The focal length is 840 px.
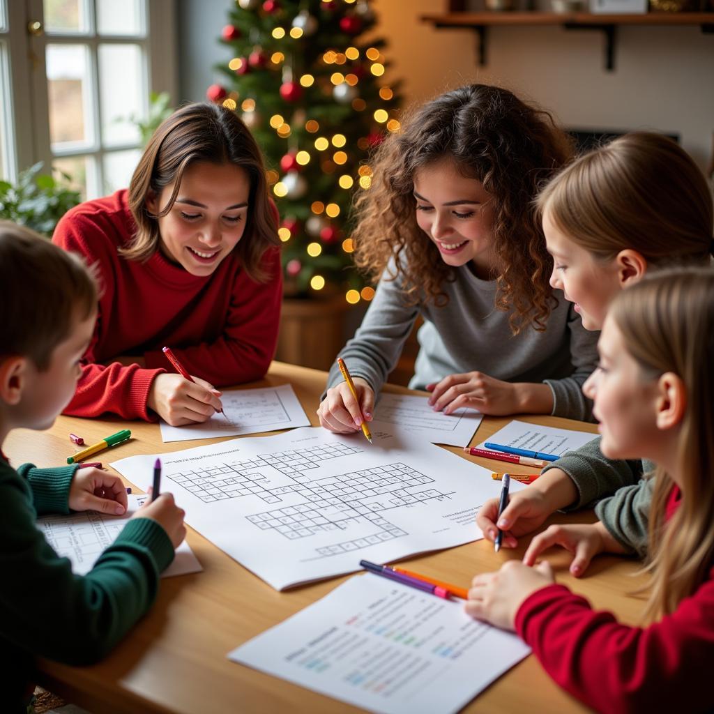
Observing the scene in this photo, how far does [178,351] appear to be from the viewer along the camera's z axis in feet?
5.70

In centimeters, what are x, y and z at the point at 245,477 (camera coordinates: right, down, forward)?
(-17, 18, 126)

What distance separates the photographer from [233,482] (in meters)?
1.24

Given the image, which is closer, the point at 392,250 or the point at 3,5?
the point at 392,250

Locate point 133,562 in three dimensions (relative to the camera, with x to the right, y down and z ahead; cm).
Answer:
(-25, 23, 94)

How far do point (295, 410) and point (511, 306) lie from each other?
0.52m

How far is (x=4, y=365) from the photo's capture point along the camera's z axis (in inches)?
35.6

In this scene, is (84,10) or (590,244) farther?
(84,10)

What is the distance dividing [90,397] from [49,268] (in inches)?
24.1

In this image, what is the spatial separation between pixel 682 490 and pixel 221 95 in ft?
8.78

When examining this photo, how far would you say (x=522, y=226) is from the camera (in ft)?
5.30

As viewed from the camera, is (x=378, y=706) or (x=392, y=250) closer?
(x=378, y=706)

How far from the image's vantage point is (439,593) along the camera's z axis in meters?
0.97

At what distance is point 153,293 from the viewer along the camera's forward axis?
1.77m

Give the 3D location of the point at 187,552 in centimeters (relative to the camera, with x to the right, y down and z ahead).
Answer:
(-21, 24, 104)

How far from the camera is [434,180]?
1600 mm

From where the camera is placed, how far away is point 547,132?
1.65 m

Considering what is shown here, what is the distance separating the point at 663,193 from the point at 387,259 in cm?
71

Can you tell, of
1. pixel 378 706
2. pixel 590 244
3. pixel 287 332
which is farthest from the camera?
pixel 287 332

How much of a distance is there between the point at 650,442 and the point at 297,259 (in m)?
2.48

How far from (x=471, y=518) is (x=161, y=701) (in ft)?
1.71

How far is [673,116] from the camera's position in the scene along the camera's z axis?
333 cm

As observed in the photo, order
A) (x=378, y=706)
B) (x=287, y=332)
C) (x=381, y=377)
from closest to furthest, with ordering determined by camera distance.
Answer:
(x=378, y=706)
(x=381, y=377)
(x=287, y=332)
